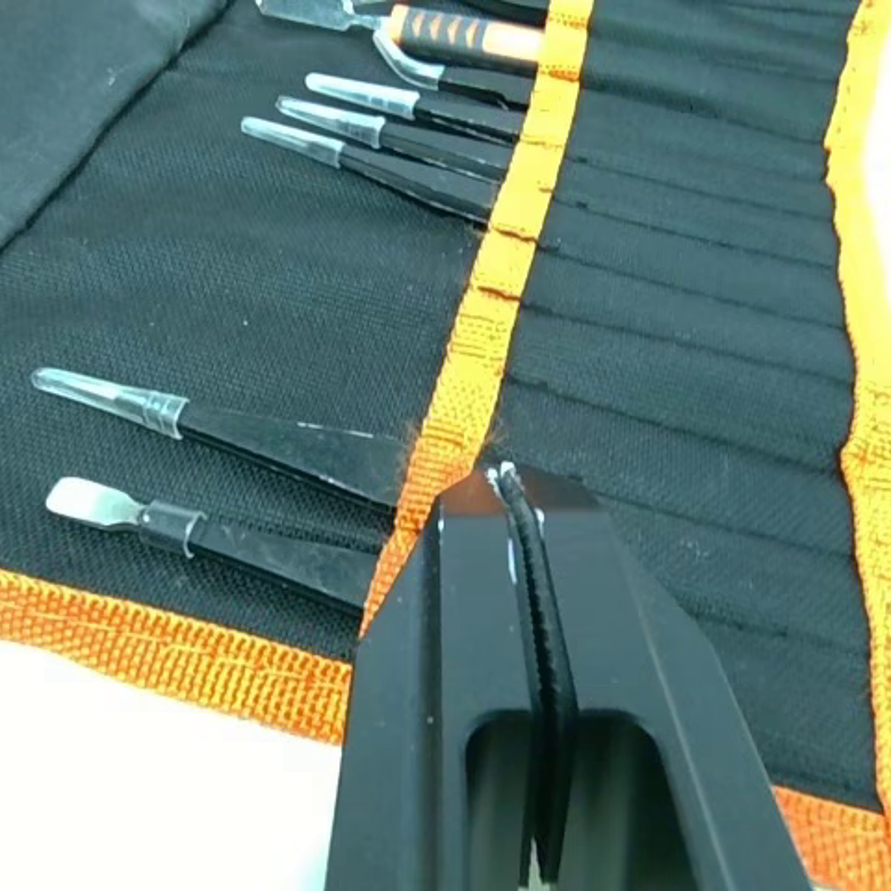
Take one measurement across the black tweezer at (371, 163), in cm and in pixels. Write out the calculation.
Actual size ≈ 5.3 cm
Opposite edges: (242, 121), (492, 204)
Apparent size = √((492 - 242)² + (204 - 121)²) = 263 px
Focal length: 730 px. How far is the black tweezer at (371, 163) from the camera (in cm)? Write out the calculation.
Depth = focal length · actual size / apparent size = 730 · 5.3 / 263 = 14.7 cm
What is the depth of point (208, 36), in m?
0.16
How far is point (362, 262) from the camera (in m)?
0.13
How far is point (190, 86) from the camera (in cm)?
15.0
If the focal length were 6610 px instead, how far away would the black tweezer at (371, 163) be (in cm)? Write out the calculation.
Depth = focal length · actual size / apparent size = 6610 · 5.3 / 263 = 133.2 cm
